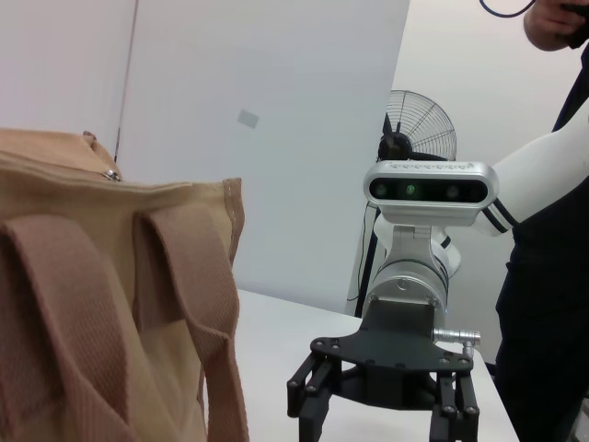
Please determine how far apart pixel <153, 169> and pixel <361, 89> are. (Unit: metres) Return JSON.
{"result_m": 0.349}
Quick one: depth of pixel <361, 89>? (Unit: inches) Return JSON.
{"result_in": 32.8}
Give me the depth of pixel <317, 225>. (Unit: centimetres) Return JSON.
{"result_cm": 88.5}
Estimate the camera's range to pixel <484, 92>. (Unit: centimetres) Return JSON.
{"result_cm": 253.0}
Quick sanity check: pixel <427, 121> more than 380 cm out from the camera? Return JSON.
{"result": false}
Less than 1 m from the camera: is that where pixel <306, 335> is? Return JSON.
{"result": true}
